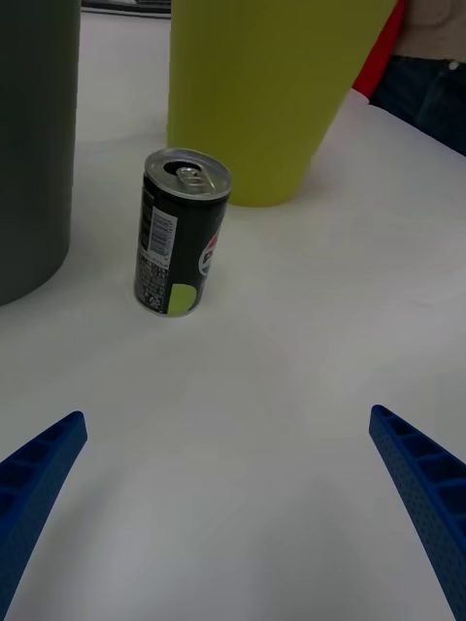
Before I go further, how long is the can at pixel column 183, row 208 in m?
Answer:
about 0.112 m
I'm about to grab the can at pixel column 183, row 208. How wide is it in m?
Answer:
about 0.048 m
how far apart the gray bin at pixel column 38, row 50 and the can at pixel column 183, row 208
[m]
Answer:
about 0.095 m
